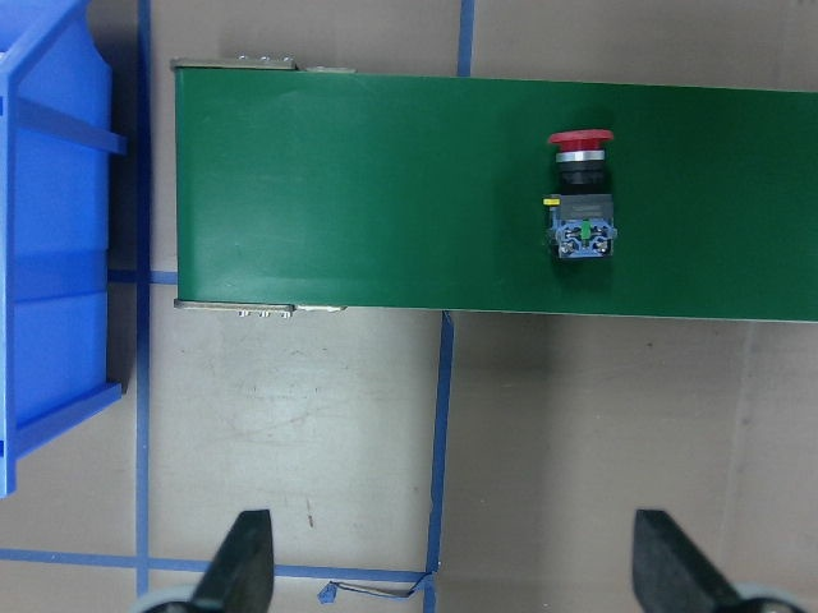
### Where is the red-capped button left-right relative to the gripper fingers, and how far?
right 3.6 in

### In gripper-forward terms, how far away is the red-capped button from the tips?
9.1 in

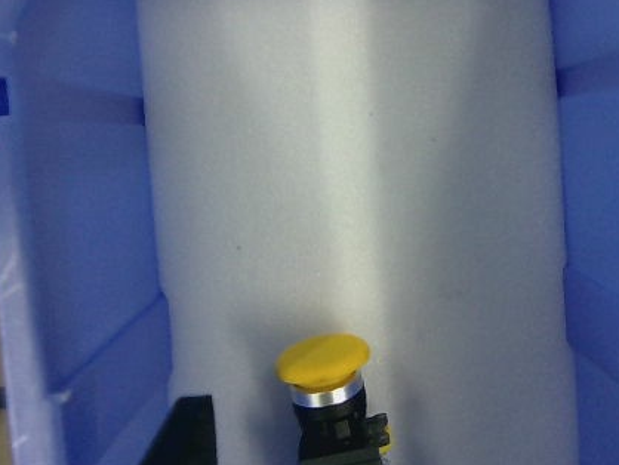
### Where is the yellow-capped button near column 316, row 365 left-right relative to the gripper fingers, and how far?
left 1.3 in

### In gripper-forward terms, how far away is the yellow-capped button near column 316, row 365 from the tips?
4.2 in

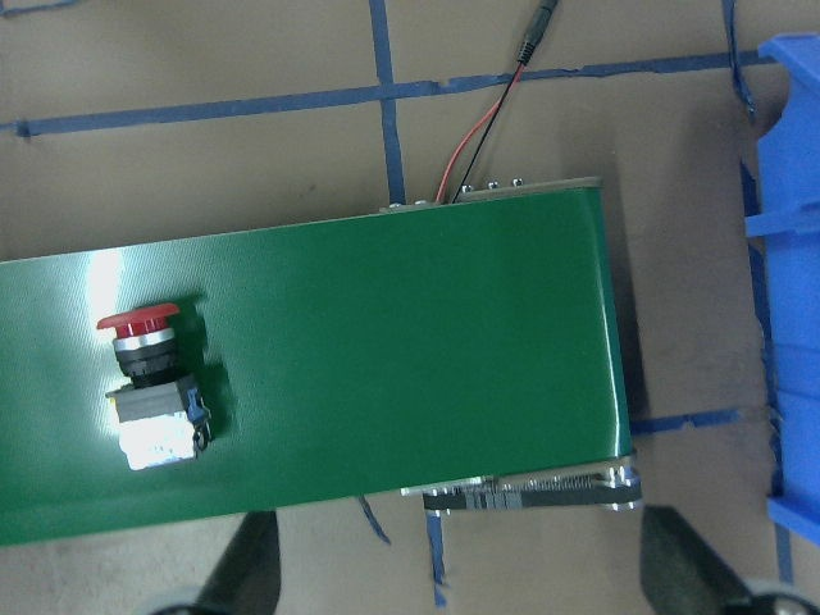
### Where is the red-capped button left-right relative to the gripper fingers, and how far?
left 5.9 in

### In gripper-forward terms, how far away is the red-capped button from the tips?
5.8 in

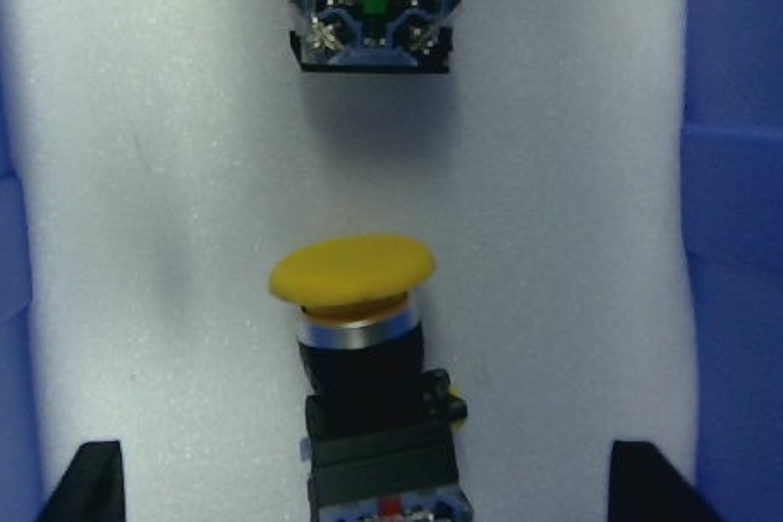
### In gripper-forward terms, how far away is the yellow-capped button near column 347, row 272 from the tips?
1.1 in

